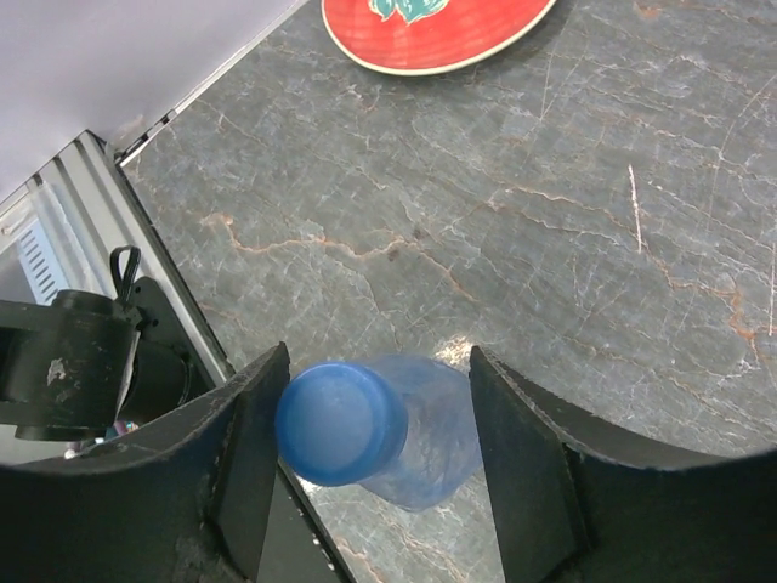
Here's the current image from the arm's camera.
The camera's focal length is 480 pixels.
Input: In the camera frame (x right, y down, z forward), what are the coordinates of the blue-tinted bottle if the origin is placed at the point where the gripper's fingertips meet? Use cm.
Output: (0.1, 1.2, -3.0)
